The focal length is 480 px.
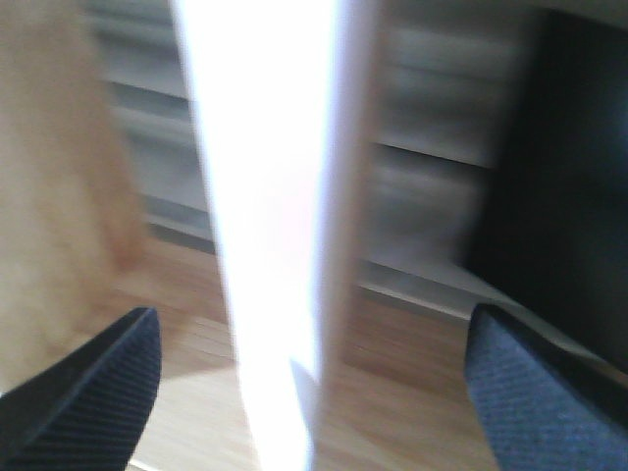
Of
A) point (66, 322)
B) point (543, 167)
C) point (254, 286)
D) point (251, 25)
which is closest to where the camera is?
point (251, 25)

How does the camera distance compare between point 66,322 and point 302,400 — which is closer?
point 302,400

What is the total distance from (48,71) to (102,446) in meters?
0.534

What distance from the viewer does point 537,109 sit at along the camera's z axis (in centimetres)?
42.4

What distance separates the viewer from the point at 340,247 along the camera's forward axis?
16.5cm

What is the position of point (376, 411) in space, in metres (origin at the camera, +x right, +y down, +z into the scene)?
(0.072, 0.216, 0.547)

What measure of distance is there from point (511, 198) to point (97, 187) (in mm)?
492

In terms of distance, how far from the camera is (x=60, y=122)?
54.9 centimetres

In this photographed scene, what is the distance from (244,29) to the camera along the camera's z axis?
0.313 ft

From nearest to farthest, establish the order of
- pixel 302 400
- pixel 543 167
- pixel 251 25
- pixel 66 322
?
pixel 251 25 < pixel 302 400 < pixel 543 167 < pixel 66 322

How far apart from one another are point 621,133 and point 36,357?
25.28 inches

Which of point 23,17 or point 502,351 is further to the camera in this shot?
point 23,17

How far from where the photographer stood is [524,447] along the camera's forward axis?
3.54 inches

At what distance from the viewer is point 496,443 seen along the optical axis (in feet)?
0.333

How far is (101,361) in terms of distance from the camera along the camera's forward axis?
0.284 ft

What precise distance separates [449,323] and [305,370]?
0.483 metres

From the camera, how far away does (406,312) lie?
0.653 metres

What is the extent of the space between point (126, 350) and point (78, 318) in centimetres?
61.3

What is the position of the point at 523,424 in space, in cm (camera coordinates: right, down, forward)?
(3.9, 3.8, 9.0)

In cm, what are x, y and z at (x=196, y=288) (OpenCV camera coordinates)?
(-16.2, 9.9, 68.9)

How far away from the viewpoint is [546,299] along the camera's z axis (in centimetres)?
49.6

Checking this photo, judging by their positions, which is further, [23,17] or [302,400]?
[23,17]

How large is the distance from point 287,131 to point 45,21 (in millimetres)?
515
